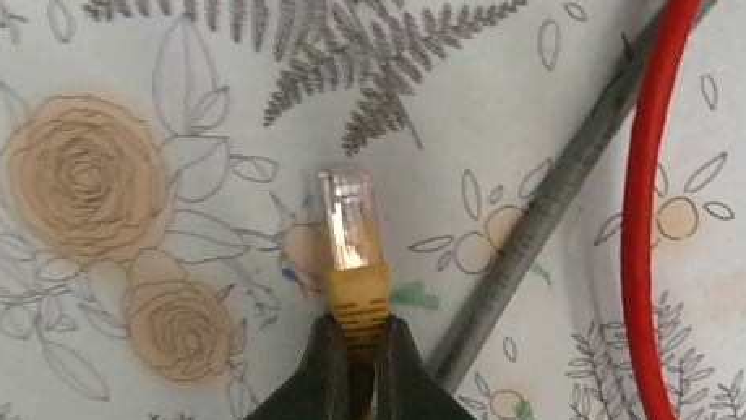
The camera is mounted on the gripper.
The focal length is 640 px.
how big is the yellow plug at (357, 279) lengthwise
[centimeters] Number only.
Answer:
4.2
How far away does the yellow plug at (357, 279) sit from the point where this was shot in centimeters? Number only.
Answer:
13.7
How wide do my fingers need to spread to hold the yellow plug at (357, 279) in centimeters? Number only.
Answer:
1.1
